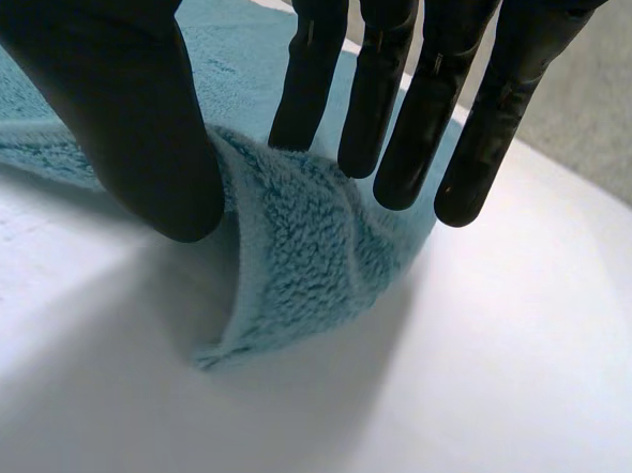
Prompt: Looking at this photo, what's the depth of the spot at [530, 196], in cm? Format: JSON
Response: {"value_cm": 44.2}

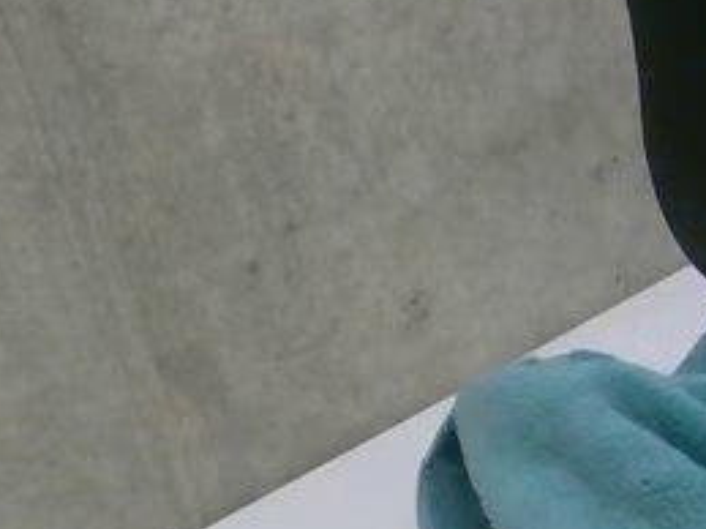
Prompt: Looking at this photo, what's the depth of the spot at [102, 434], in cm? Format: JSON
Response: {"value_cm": 71.6}

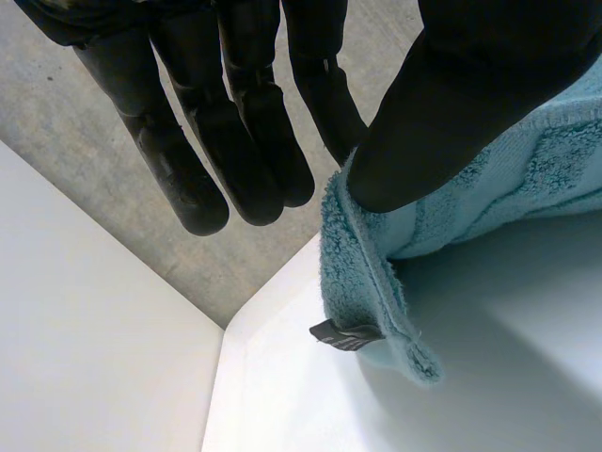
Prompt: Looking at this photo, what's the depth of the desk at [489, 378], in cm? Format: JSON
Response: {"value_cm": 19.0}

